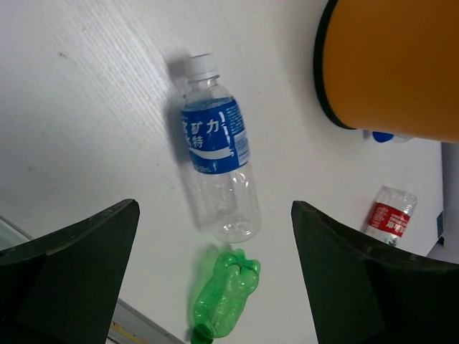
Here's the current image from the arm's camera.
### With the camera at the origin and axes x right, y down, z forward, what are the coordinates of the bottle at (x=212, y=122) in cm?
-1.1, -5.0, 26.9

